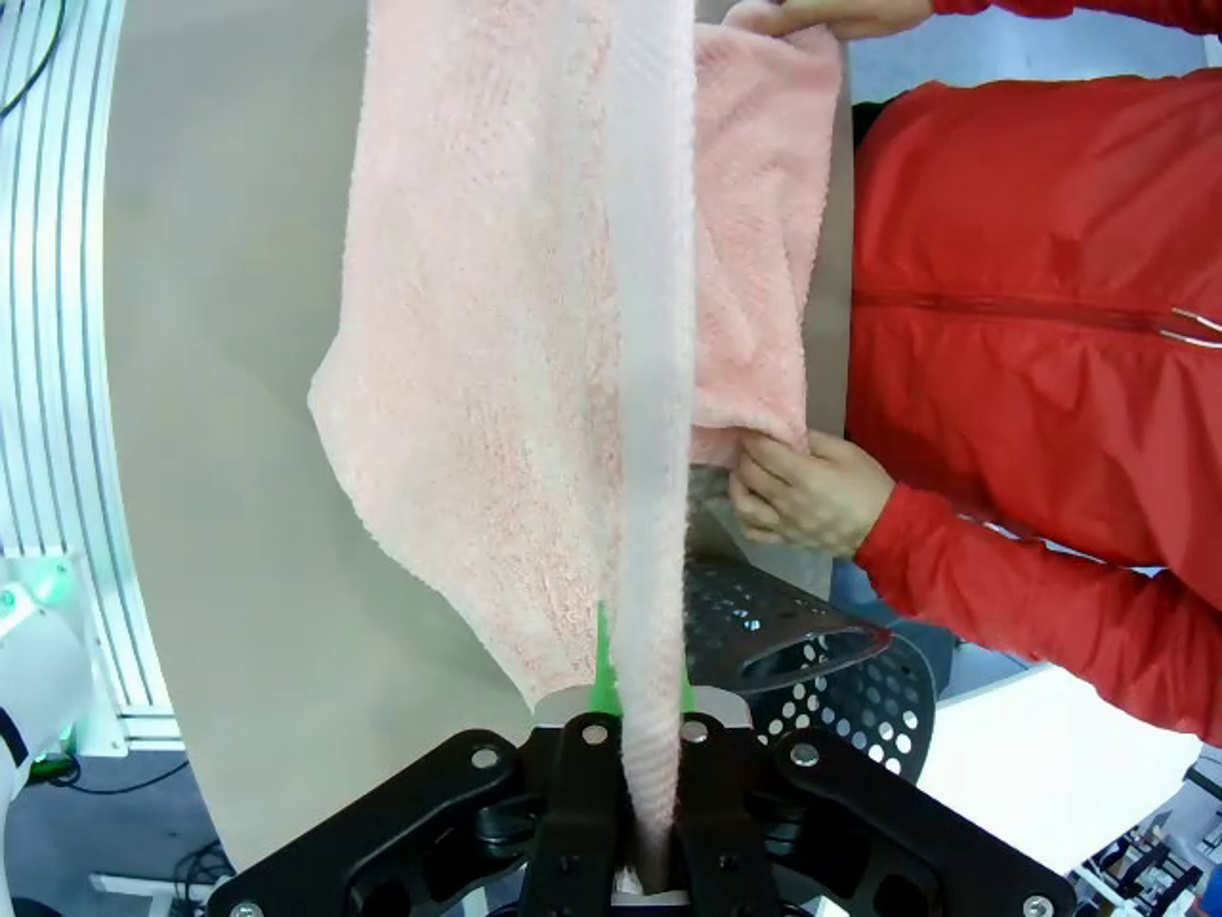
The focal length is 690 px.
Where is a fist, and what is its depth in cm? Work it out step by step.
Location: (821, 501)
Opposite edges: (732, 477), (884, 505)
Apparent span = √((884 - 732)² + (505 - 477)²) = 155 px
Real span ≈ 11.2 cm
Distance = focal length × real span / apparent span = 690 × 11.2 / 155 = 49.9 cm
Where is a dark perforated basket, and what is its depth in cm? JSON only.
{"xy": [808, 663], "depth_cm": 39.2}
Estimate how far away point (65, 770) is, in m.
0.562
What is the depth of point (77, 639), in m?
0.548
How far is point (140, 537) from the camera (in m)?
0.440
